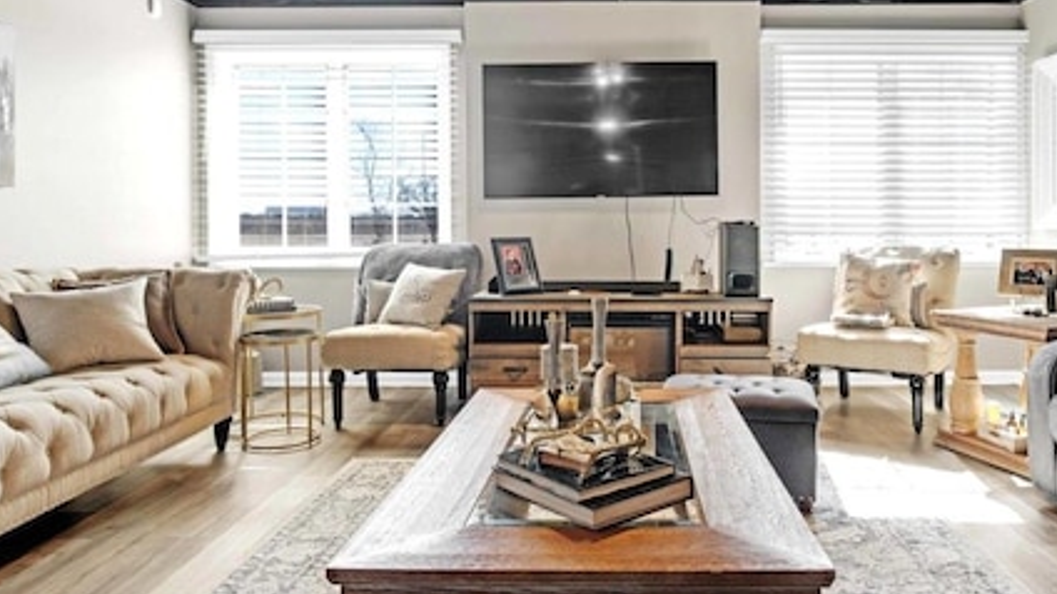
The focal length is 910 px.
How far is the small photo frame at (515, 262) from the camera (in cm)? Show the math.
Edges: (515, 236), (515, 293)
True size ≈ 31.4 cm
Size in pixels = 293 - 236 = 57 px
Distance from the camera = focal length · true size / size in pixels = 910 · 31.4 / 57 = 501.3 cm
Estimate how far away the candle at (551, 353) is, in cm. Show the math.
Edges: (551, 311), (551, 394)
True size ≈ 20.0 cm
Size in pixels = 394 - 311 = 83 px
Distance from the camera = focal length · true size / size in pixels = 910 · 20.0 / 83 = 219.3 cm
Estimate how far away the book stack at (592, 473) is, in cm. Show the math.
Edges: (494, 483), (691, 478)
True size ≈ 36.5 cm
Size in pixels = √((691 - 494)² + (483 - 478)²) = 197 px
Distance from the camera = focal length · true size / size in pixels = 910 · 36.5 / 197 = 168.6 cm
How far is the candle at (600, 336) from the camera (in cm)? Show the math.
Edges: (599, 294), (598, 367)
True size ≈ 17.6 cm
Size in pixels = √((599 - 598)² + (367 - 294)²) = 73 px
Distance from the camera = focal length · true size / size in pixels = 910 · 17.6 / 73 = 219.4 cm
